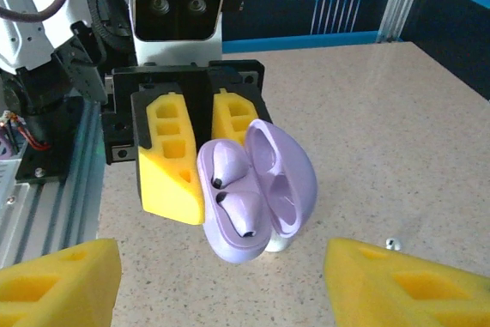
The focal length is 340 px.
**which direction should the gripper slide sideways so it gets farther from the charging case located at (281, 172)?
A: left B: right**
A: left

**If the earbud located at (231, 165) had to go to where the charging case located at (281, 172) is, what would the move be in the camera's left/right, up/down and forward/back directions?**
right by 1.8 cm / down by 0.2 cm / back by 0.6 cm

